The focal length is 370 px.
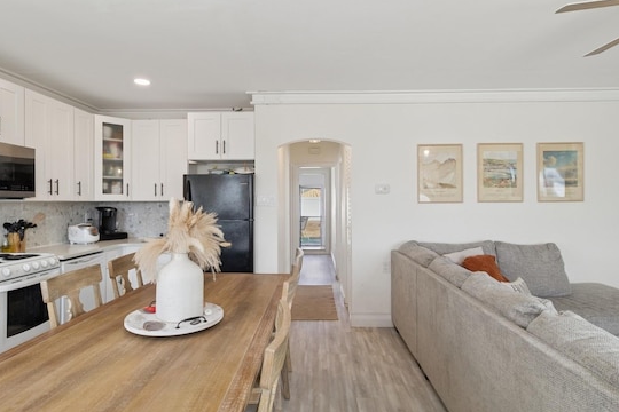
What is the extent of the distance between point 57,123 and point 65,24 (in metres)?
1.50

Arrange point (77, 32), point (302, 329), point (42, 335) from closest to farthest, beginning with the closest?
1. point (42, 335)
2. point (77, 32)
3. point (302, 329)

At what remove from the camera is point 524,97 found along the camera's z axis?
12.9 ft

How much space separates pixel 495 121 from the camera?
3969 mm

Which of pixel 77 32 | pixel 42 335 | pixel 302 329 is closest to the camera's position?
pixel 42 335

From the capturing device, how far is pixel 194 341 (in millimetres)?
1403

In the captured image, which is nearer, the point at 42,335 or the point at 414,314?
the point at 42,335

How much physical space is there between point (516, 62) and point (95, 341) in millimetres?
3580

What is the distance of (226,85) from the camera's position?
367 cm

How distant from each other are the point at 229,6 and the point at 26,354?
2.02 meters

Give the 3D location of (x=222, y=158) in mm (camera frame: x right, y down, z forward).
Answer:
(-972, -536, 4102)

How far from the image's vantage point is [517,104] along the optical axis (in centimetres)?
395

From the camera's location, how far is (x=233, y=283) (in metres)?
2.43

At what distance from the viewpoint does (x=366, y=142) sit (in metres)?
3.99

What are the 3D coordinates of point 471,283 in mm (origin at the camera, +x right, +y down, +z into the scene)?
(904, 431, 2043)

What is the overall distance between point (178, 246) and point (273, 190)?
2447 mm

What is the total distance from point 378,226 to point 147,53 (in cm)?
273

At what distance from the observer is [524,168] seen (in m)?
3.97

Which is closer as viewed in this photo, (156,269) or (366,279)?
(156,269)

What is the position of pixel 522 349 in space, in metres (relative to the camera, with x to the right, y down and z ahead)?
(0.80, 0.54, 1.37)

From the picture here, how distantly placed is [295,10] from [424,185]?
242 cm

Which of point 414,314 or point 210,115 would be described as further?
point 210,115

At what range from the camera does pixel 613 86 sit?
3833 millimetres
